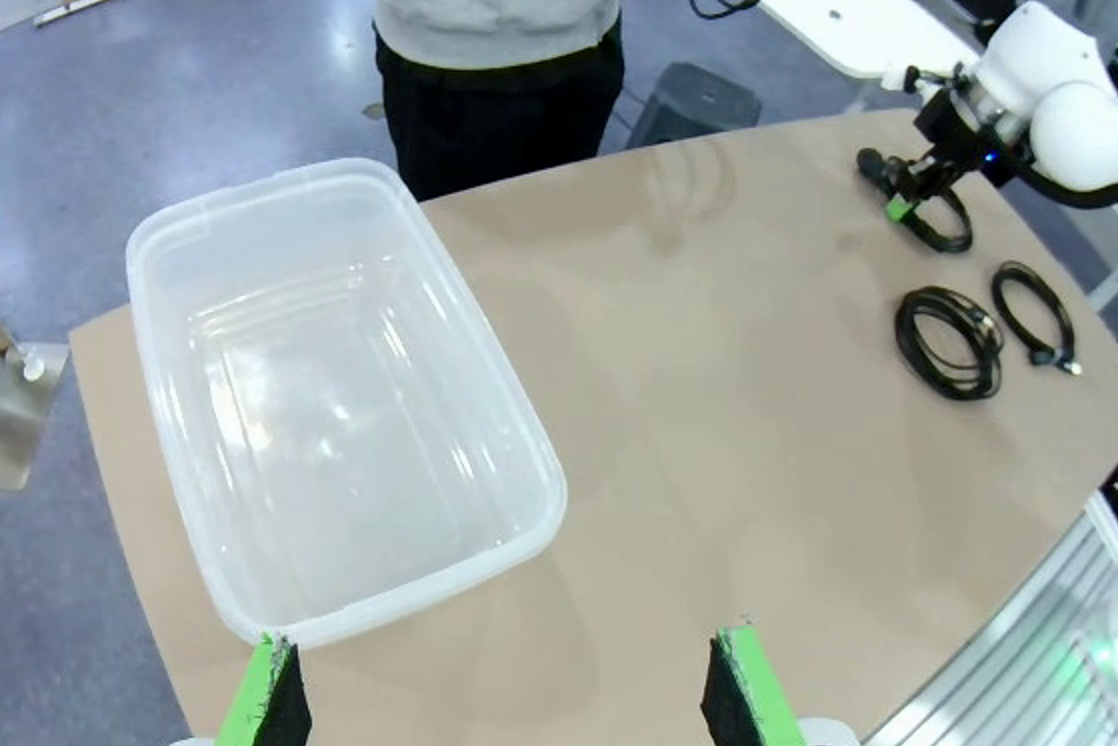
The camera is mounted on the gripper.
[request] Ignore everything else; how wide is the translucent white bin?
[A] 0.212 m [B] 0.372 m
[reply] A
